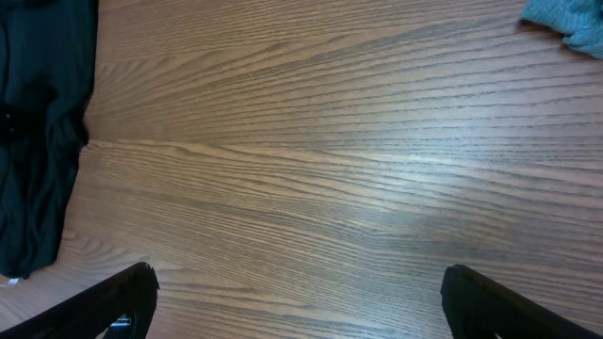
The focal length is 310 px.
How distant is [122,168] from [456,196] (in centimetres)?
45.5

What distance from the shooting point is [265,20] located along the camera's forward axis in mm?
357

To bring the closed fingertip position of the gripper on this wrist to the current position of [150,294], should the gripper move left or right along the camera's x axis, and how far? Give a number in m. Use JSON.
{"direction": "left", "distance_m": 0.045}

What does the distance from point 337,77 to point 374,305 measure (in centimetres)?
22.9

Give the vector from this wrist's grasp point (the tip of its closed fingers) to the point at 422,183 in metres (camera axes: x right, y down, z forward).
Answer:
(0.112, -0.021, 0.181)

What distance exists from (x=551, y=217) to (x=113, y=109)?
56.1cm

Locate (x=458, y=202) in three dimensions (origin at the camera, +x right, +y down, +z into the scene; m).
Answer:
(0.138, 0.030, 0.263)

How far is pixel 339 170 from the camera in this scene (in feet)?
1.021

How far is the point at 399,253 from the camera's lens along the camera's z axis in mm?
284

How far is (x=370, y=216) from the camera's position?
11.68 inches

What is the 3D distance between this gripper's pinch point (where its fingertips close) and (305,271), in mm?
243

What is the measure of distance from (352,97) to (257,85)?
11.8 cm

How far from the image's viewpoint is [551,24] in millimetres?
223

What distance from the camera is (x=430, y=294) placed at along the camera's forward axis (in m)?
0.271

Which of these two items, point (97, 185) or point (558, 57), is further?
point (97, 185)

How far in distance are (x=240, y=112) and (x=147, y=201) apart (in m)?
0.200

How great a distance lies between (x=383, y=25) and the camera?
296 mm

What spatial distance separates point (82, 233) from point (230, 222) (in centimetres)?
31.5

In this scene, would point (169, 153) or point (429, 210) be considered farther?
point (169, 153)

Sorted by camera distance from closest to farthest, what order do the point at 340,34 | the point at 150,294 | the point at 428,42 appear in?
the point at 150,294 → the point at 428,42 → the point at 340,34

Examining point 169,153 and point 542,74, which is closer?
point 542,74

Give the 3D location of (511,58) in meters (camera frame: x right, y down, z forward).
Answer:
(0.174, -0.090, 0.248)

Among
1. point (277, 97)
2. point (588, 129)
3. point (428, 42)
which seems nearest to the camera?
point (588, 129)

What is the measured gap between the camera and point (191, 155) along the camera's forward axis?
40.2cm

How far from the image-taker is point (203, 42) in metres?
0.399

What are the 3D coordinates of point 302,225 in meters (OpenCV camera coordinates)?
(0.004, 0.061, 0.328)

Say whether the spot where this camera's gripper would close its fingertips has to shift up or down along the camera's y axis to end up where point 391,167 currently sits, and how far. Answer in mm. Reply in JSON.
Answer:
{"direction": "up", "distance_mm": 36}
